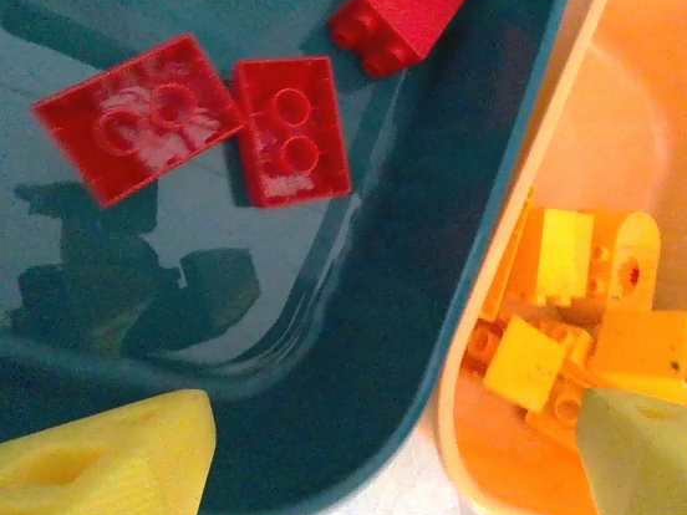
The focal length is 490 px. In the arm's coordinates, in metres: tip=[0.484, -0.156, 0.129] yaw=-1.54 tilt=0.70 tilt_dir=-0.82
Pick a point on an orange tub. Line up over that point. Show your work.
Orange tub: at (672, 117)
Going straight down, the gripper lands at: (243, 323)
Offset right in the picture ≈ 0.239 m
Offset up in the picture ≈ 0.096 m
Picture right, in the arm's axes = (cos(yaw), sin(yaw)) = (cos(-1.54), sin(-1.54)) = (0.031, -1.000)
Picture up, in the arm's axes = (-sin(yaw), cos(yaw)) = (1.000, 0.031)
Move = offset right * picture right + offset up * picture up = 0.239 * (0.031, -1.000) + 0.096 * (1.000, 0.031) = (0.103, -0.236) m
New position = tip + move = (0.484, -0.156) + (0.103, -0.236) = (0.587, -0.392) m
Distance to move = sqrt(0.103^2 + (-0.236)^2) = 0.257 m
Lined up already (within 0.02 m)? 0.257 >= 0.02, so no
